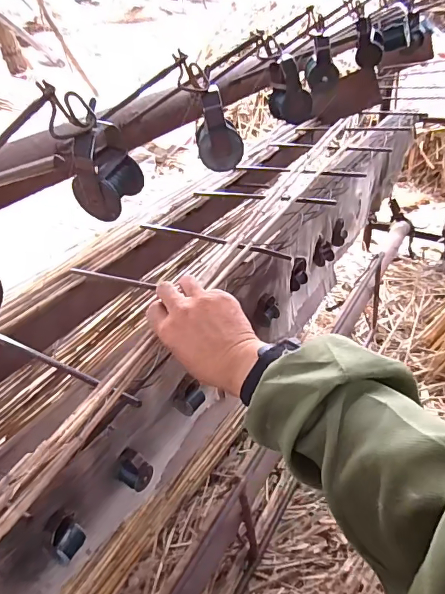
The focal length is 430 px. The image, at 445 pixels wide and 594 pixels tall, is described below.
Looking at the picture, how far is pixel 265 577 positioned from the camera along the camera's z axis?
42.27 inches

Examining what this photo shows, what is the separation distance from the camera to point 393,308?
1.88m

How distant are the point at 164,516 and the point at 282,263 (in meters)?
0.72

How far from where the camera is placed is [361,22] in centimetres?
72.2

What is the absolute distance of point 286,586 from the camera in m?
1.02

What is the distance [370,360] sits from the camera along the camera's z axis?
311 mm

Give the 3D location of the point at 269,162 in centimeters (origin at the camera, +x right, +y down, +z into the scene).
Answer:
(11.7, -33.1, 106.7)

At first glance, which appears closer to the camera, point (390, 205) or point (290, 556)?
point (290, 556)

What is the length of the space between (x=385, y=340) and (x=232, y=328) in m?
1.49

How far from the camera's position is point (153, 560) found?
102.1cm

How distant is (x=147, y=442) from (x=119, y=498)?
114 mm

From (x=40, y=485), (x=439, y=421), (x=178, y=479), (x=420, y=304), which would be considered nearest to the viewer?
(x=439, y=421)

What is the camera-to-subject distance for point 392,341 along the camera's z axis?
1717 mm

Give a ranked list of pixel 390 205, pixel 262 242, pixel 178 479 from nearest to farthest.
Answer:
pixel 262 242, pixel 178 479, pixel 390 205

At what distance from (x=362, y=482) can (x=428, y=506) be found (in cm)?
4.3

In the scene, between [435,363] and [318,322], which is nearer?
[435,363]

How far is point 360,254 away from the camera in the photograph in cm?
223.1

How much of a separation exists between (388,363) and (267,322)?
0.71 m

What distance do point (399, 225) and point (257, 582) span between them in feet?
5.14

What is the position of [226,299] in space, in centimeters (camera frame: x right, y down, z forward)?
(0.4, 0.2, 40.5)

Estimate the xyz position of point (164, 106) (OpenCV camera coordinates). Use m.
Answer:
(-0.095, -0.314, 0.713)

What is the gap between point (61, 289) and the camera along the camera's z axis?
2.154ft

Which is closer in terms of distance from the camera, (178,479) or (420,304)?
(178,479)
